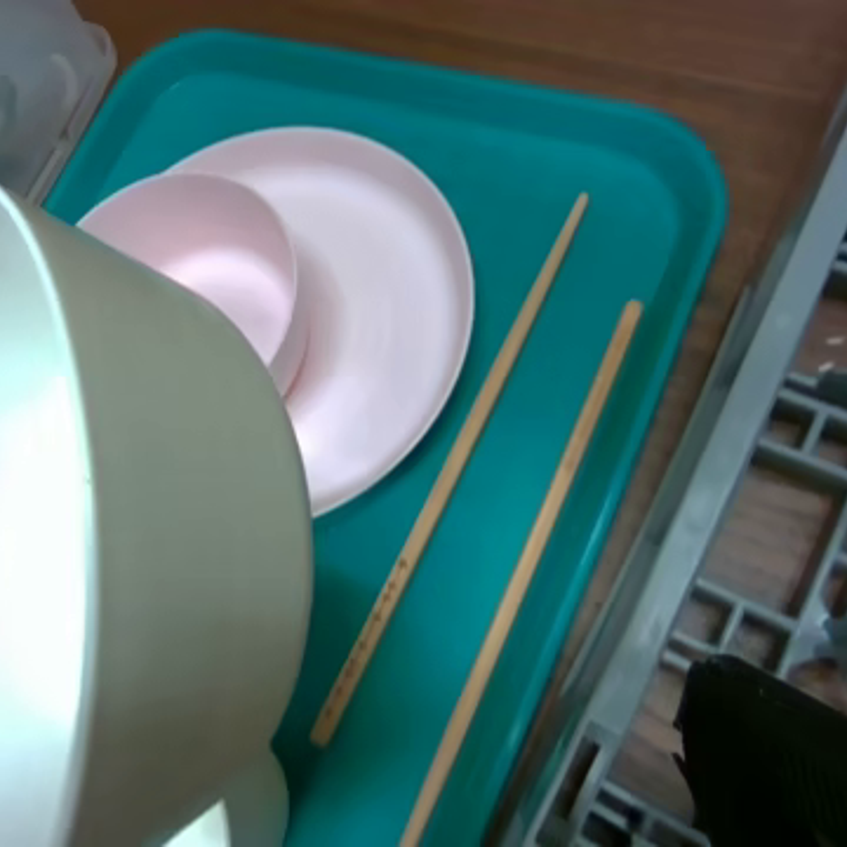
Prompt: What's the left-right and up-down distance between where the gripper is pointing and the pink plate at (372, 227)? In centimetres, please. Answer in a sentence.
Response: To face the pink plate at (372, 227) head-on, the hand should translate 2cm to the right and 1cm up.

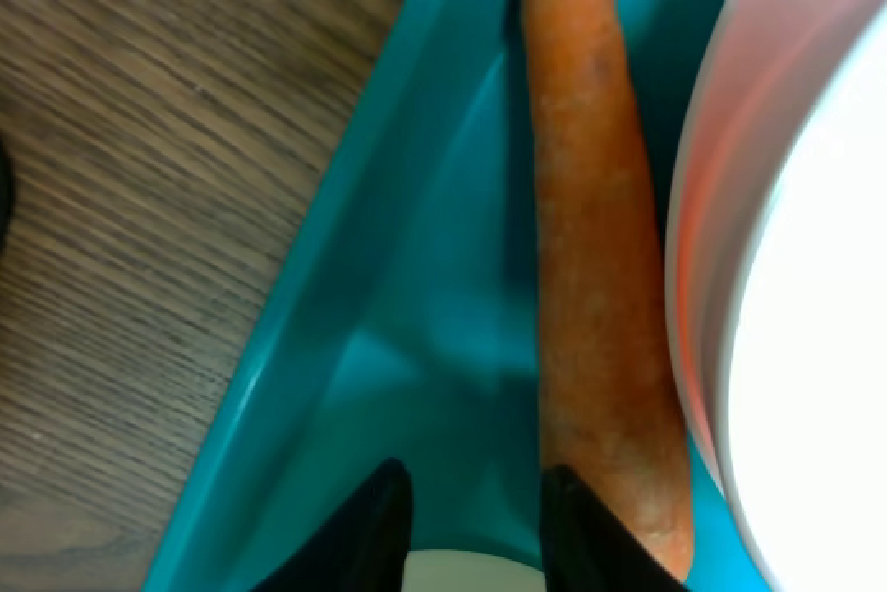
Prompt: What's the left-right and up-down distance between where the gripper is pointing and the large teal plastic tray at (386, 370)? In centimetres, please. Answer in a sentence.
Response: To face the large teal plastic tray head-on, the hand should translate 2cm to the left and 1cm up.

